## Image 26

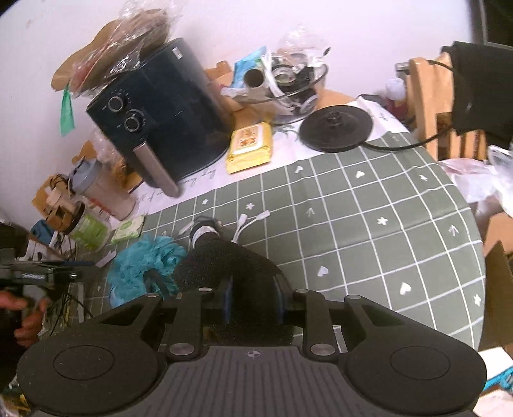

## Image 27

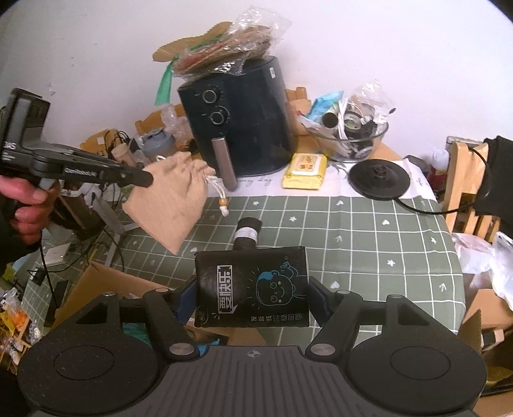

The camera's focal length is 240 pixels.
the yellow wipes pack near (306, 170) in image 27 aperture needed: 9.2 centimeters
